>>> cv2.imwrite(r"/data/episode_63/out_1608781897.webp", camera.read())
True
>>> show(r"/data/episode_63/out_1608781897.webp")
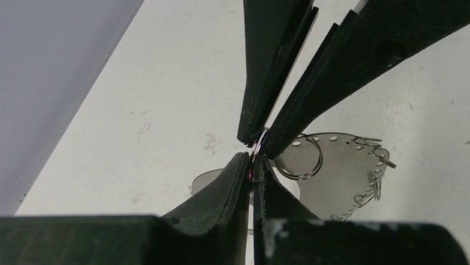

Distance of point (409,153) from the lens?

33.2 cm

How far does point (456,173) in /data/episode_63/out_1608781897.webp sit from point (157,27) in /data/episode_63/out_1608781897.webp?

60.0 cm

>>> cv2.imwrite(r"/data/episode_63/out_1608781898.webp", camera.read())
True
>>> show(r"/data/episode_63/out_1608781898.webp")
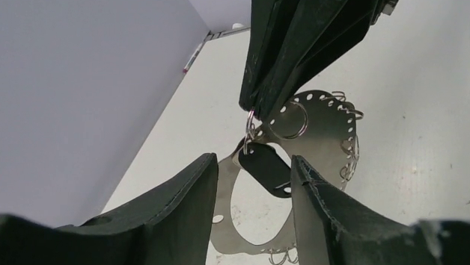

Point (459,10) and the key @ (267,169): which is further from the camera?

point (459,10)

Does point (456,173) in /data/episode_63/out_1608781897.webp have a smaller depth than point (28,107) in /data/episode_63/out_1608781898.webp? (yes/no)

yes

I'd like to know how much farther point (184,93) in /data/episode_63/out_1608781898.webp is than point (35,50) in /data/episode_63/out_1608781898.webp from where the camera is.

19.2 cm

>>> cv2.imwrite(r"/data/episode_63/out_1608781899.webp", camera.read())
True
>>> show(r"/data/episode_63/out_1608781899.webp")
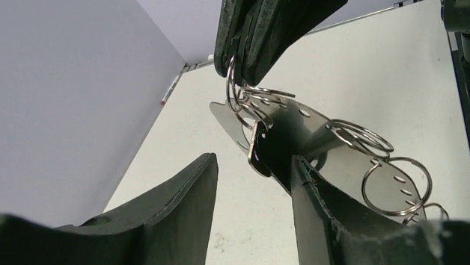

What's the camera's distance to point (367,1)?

71.8 cm

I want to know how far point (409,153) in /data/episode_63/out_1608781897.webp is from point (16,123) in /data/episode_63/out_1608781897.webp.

66.3 cm

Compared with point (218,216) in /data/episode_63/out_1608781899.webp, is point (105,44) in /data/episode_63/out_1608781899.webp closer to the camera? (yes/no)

no

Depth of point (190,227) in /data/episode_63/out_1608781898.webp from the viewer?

9.8 cm

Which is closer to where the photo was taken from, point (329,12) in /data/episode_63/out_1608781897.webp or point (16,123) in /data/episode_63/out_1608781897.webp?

point (329,12) in /data/episode_63/out_1608781897.webp

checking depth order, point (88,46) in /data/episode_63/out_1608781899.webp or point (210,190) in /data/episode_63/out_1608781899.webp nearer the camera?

point (210,190) in /data/episode_63/out_1608781899.webp

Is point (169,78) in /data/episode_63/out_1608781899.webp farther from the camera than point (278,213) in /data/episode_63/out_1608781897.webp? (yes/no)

yes

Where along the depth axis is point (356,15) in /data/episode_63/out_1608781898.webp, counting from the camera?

15.1 cm

